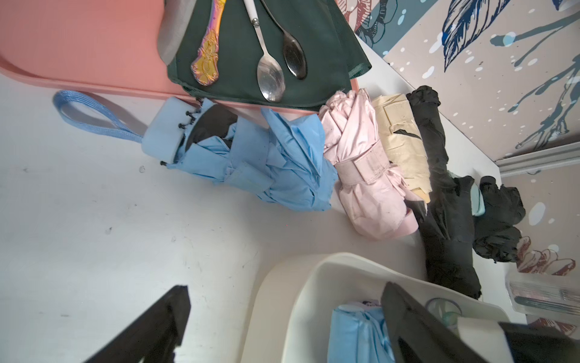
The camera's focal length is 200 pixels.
which side of the image does the dark green cloth at pixel 313,19 need to move toward to line up with the gripper?
Left.

To move the dark green cloth at pixel 313,19 onto the spot where the black spoon at pixel 294,58 is, which way and how far in camera left/right, up/down and forward/back? Answer in centimeters.
2.7 centimetres left; 6.6 centimetres down; 2.3 centimetres back.

